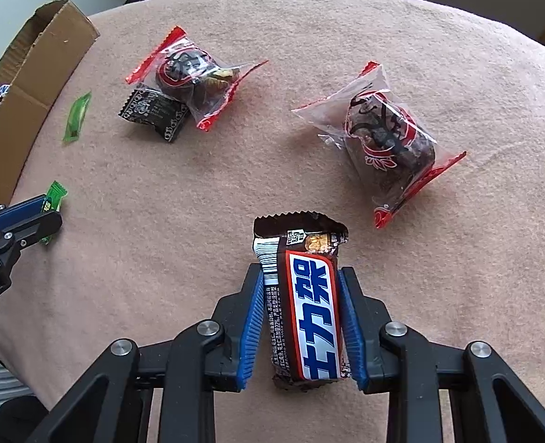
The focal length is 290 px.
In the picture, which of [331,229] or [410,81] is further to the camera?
[410,81]

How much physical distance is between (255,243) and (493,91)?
6.48 inches

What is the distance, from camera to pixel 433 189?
0.13 metres

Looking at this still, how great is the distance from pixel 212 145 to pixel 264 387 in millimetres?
134

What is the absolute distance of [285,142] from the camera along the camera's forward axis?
5.87 inches

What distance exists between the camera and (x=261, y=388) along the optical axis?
0.13 meters

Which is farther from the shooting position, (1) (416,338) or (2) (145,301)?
(2) (145,301)

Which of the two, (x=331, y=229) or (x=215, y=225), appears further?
(x=215, y=225)

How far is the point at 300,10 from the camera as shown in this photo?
0.538 feet

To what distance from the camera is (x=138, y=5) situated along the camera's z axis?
217 mm

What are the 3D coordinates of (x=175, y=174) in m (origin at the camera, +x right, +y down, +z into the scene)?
(-0.058, -0.027, 0.163)

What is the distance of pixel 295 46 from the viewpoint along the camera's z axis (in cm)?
15.9

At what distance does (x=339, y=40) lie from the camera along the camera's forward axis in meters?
0.15

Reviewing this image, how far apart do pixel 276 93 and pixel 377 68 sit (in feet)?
0.20

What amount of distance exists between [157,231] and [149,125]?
7.3cm

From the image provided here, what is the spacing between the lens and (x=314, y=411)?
0.391ft

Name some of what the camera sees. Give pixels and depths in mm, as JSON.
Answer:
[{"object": "green candy", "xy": [55, 193], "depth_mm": 176}, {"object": "brown chocolate bar", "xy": [302, 303], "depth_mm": 101}]

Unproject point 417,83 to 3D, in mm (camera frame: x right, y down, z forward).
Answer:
(82, -79, 136)
